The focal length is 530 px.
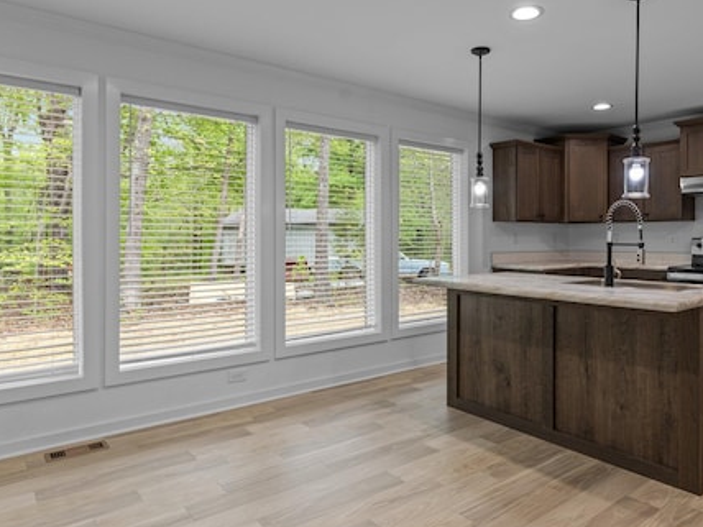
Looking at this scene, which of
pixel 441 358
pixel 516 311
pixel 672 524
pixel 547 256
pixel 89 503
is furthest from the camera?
pixel 547 256

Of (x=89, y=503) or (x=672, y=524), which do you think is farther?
(x=89, y=503)

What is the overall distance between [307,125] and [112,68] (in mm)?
1415

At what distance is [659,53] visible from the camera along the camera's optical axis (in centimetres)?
339

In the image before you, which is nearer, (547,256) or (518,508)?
(518,508)

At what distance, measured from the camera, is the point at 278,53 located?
3768 millimetres

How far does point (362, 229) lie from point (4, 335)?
258 centimetres

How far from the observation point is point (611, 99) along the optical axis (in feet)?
15.1

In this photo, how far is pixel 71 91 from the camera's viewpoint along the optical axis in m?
3.42

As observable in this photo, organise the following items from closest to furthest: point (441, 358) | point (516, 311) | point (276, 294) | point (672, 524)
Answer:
point (672, 524)
point (516, 311)
point (276, 294)
point (441, 358)

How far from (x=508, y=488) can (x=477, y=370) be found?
110 centimetres

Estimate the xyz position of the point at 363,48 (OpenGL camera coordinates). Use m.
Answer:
(0.09, 1.48, -3.61)

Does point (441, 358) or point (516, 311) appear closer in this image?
point (516, 311)

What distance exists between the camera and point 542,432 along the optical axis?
3181mm

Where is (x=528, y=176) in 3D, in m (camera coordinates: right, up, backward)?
(1.88, 0.92, -5.45)

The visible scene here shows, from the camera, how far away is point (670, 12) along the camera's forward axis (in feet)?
9.06

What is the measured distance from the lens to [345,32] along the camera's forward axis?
131 inches

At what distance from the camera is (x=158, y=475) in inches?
117

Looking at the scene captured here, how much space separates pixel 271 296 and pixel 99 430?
1.37 meters

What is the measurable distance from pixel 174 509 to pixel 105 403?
125 cm

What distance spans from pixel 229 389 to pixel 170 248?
3.59 feet

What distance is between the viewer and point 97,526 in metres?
2.50

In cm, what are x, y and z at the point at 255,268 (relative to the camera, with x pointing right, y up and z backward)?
(-70, -3, -412)
